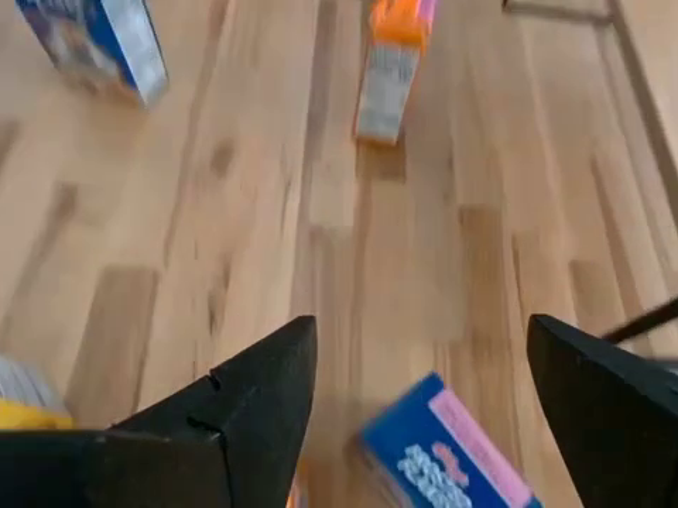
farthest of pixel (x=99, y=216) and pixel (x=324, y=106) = pixel (x=324, y=106)
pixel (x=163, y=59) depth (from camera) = 15.9 inches
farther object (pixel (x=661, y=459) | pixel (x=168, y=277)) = pixel (x=168, y=277)
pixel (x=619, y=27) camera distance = 11.2 inches
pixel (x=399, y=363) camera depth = 12.7 inches
